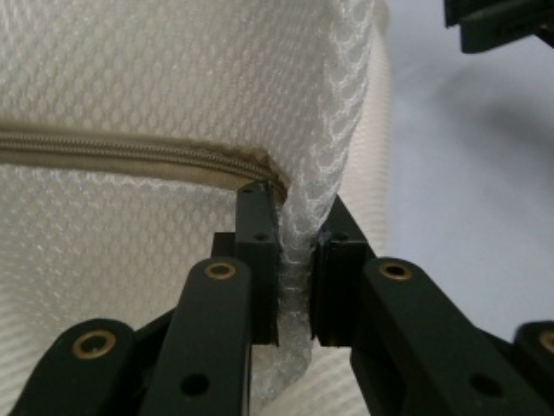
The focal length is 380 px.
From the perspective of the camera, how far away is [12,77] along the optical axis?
0.150 metres

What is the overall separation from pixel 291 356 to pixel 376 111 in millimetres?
205

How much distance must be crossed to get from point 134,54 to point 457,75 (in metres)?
0.280

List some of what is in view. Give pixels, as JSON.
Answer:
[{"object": "tan zipper", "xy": [96, 151]}, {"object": "mesh", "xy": [96, 85]}]

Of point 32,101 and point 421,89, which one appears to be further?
point 421,89

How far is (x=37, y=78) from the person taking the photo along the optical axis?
0.151m

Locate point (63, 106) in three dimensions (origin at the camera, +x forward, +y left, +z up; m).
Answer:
(0.154, 0.092, 0.044)

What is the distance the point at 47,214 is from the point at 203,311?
0.435 ft

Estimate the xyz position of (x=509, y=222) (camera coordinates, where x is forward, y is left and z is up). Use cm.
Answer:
(26.0, -15.3, -1.0)

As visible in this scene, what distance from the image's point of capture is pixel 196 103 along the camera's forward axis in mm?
155

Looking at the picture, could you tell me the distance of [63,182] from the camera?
0.526 ft

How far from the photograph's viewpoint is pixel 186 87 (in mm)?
154

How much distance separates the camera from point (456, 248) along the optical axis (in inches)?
9.15

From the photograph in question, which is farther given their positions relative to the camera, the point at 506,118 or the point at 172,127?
the point at 506,118

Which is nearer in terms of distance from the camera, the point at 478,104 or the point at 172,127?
the point at 172,127

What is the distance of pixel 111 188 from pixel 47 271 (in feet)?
0.151

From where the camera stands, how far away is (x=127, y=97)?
155 mm

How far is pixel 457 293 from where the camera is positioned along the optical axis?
0.709ft
